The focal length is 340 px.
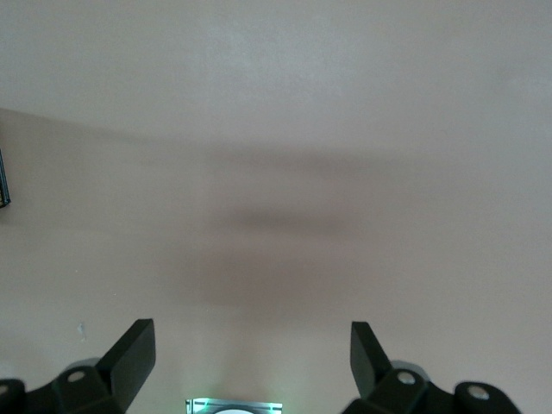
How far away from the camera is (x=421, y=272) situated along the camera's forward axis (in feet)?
1.903

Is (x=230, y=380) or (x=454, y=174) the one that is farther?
(x=230, y=380)

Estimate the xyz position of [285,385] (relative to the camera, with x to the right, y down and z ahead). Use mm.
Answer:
(15, 354, 660)

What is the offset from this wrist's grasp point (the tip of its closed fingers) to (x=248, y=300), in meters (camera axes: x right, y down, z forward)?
(-0.042, 0.106, 0.435)

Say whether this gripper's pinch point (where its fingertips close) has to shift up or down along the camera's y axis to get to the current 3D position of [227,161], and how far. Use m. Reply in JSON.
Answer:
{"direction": "up", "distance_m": 0.132}

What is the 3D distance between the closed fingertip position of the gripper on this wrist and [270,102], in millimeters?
394

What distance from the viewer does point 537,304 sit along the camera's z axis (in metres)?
0.600

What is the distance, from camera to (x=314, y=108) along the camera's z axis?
0.496 metres

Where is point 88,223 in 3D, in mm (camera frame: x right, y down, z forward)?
(-318, 26, 555)

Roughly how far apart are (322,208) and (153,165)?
10.92 inches

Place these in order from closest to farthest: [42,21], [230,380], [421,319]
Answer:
[42,21], [421,319], [230,380]

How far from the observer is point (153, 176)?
1.735 ft

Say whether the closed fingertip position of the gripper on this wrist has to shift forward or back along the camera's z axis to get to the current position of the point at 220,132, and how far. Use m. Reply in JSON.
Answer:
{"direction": "forward", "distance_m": 0.343}

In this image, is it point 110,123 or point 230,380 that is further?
point 230,380

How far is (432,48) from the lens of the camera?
47.1cm

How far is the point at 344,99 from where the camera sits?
1.616ft

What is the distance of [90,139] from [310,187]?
1.143 feet

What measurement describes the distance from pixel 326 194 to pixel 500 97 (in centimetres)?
29.4

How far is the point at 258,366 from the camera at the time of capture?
2.117ft

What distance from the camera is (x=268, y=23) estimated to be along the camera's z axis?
46.1cm

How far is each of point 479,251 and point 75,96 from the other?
0.695m

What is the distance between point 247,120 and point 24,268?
47.3 cm

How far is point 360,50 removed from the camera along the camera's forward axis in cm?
47.2

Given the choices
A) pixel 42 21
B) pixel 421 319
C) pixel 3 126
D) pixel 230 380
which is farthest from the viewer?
pixel 230 380

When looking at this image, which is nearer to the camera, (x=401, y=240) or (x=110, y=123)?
(x=110, y=123)

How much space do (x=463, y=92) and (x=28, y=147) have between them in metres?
0.670

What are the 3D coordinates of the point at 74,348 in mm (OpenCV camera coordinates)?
(-390, 268, 633)
